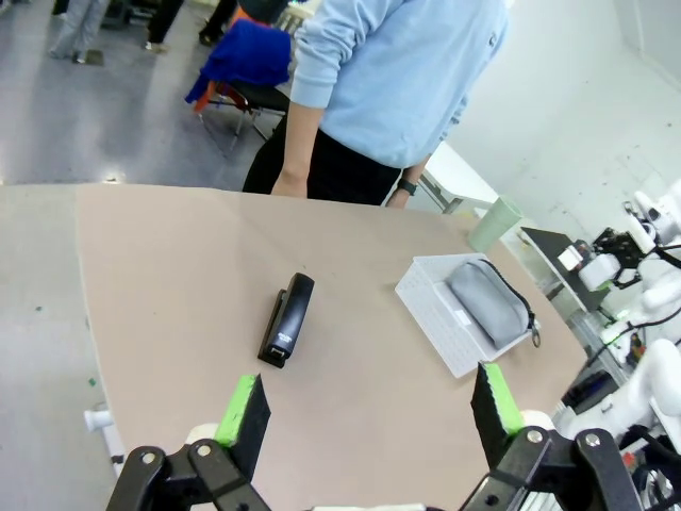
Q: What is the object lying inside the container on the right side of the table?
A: A grey zippered pouch
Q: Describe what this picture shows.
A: A two-fingered gripper with green-edged tips reaches over a tan table holding a black stapler, a white basket with a grey pouch in it and a pale green cup, while a person in a light blue top stands on the far side.
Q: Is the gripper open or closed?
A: It is open.
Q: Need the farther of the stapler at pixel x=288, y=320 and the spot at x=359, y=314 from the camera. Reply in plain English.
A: The spot at x=359, y=314 is further away.
